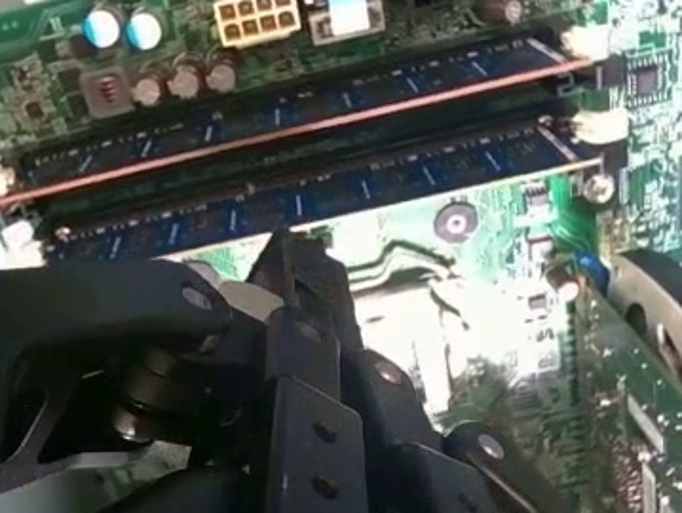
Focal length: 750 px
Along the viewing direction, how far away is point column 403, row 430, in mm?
108 mm

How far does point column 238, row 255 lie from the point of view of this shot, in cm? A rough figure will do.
21 cm

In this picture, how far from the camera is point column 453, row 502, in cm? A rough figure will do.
9 cm

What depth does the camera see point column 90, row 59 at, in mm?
184 mm

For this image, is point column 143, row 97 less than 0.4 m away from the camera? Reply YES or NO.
YES

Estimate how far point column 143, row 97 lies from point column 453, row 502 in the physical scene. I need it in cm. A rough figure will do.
13 cm

